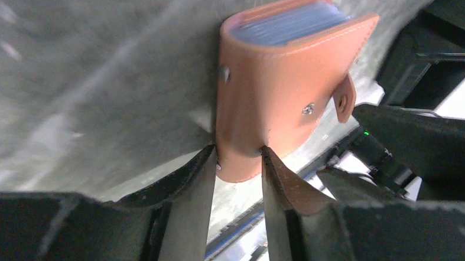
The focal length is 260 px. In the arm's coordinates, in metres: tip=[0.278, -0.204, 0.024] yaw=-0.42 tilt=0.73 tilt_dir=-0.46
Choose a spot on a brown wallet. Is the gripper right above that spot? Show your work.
Brown wallet: pixel (279, 82)
Going straight down, the gripper lands at: (238, 150)
Gap right in the picture ~ 0.014 m
Gap up in the picture ~ 0.055 m
Picture right, in the arm's axes = (cos(yaw), sin(yaw)) = (cos(-0.42), sin(-0.42)) = (0.913, -0.408)
Picture up, in the arm's axes = (-sin(yaw), cos(yaw)) = (0.408, 0.913)
Move = gap right * picture right + gap up * picture up = 0.014 * (0.913, -0.408) + 0.055 * (0.408, 0.913) = (0.035, 0.045) m
Target = tip + move = (0.278, -0.204) + (0.035, 0.045) = (0.313, -0.159) m
Distance to move = sqrt(0.035**2 + 0.045**2) = 0.057 m
Lined up (within 0.02 m)? 0.057 >= 0.02, so no
